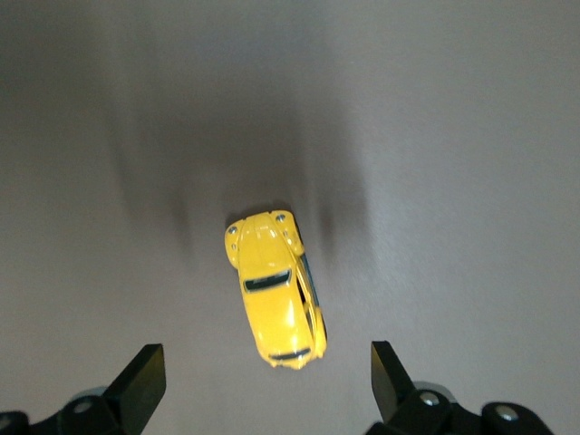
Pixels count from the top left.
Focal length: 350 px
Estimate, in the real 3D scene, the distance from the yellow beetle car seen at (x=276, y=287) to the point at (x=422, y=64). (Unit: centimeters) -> Around 15.6 cm.
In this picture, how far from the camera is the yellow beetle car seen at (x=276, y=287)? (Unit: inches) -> It's roughly 7.6 in from the lens.
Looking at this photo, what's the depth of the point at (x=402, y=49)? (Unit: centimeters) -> 20.7 cm from the camera.
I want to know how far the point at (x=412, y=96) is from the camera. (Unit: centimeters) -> About 21.1 cm from the camera.
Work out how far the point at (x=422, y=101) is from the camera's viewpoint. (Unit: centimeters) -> About 21.1 cm from the camera.
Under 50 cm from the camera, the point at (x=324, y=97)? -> yes
